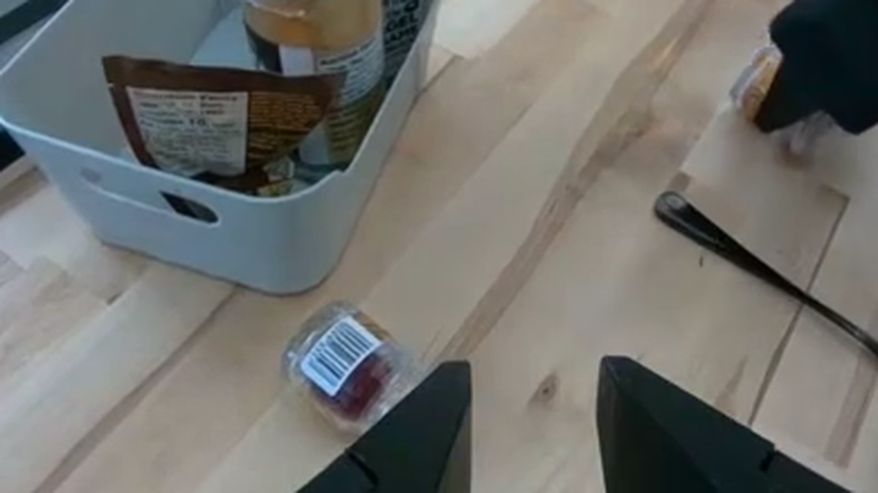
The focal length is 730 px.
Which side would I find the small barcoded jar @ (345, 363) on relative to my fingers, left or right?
The small barcoded jar @ (345, 363)? left.
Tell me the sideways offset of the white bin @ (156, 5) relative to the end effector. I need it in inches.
It's 6.6 in to the left.
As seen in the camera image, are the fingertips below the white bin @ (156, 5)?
Yes.
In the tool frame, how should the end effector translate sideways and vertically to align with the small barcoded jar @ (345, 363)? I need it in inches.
The gripper should go 2.3 in to the left and 2.9 in down.
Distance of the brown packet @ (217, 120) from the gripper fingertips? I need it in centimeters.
Around 20.4 cm, I'd say.
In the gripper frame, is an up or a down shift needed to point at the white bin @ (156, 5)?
To aim directly at the white bin @ (156, 5), the end effector must shift, in its own frame, up.
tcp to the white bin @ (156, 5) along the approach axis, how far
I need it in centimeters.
The white bin @ (156, 5): 28.4 cm.
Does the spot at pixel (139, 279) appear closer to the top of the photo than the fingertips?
Yes.
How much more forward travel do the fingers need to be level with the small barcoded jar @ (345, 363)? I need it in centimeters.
Still 14.9 cm.
